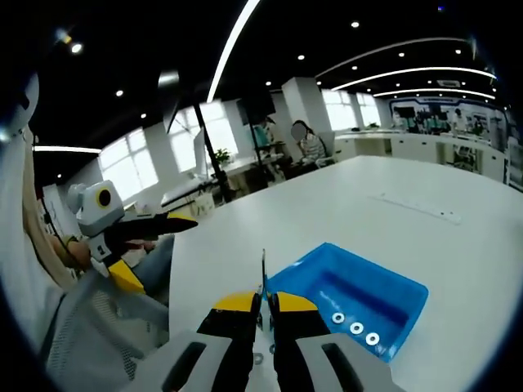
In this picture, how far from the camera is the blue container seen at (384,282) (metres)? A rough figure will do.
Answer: 0.15 m.
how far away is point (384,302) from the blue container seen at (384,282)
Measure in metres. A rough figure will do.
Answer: 0.03 m.
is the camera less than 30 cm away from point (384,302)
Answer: Yes.
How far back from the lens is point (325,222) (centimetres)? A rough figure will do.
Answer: 39 cm.
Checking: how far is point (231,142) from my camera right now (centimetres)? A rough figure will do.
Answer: 410 cm.
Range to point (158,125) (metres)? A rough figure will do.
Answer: 3.28 m.
